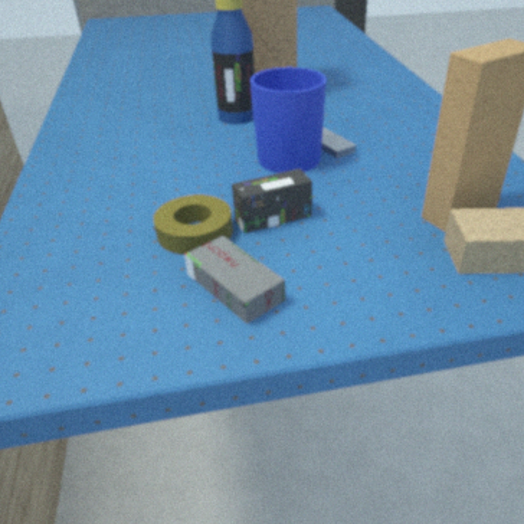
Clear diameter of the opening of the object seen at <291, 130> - 0.069 metres
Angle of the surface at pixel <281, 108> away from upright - 1 deg
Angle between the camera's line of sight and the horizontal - 38 deg
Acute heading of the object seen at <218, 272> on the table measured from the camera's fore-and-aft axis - 38 deg
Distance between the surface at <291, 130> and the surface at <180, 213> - 0.139 metres
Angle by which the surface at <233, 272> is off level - 0 deg
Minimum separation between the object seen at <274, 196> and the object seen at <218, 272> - 0.034 metres
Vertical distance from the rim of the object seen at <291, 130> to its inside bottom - 0.082 metres
